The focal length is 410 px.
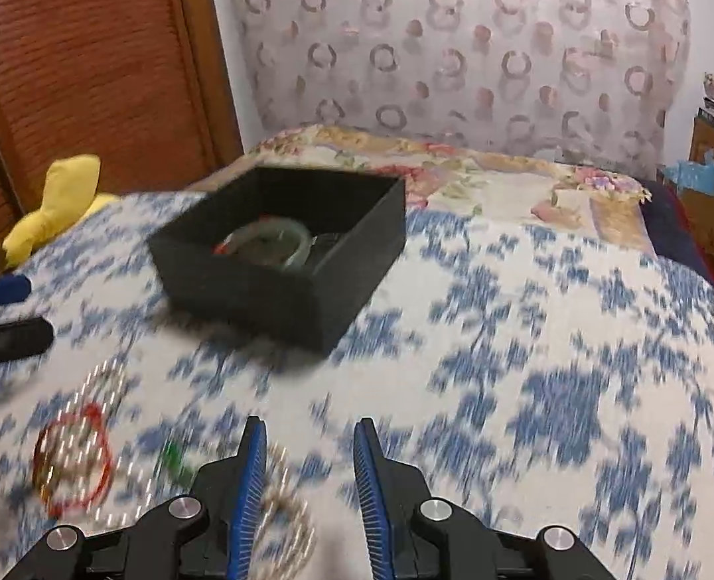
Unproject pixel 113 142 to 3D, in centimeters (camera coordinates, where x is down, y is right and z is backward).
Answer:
(-42.4, -64.7, -92.3)

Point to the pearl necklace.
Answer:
(285, 533)

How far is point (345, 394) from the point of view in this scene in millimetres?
201

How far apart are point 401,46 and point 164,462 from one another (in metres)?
2.079

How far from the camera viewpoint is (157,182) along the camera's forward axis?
111.7 cm

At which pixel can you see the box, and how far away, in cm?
(285, 281), 19.6 cm

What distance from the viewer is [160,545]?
58 mm

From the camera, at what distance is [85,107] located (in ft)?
2.649

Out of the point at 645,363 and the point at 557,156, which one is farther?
the point at 557,156

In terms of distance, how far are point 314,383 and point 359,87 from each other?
81.61 inches

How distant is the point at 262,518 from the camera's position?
0.148m

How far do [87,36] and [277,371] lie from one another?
3.599 feet

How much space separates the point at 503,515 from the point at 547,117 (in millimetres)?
2048

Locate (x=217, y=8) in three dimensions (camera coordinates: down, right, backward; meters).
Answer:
(-1.573, -0.694, -1.760)

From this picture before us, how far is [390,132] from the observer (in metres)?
2.061

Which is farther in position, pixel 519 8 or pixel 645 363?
pixel 519 8

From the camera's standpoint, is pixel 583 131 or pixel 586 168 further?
pixel 583 131

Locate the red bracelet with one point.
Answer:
(73, 467)

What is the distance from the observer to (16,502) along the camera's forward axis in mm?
141

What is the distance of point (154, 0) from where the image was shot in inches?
35.81
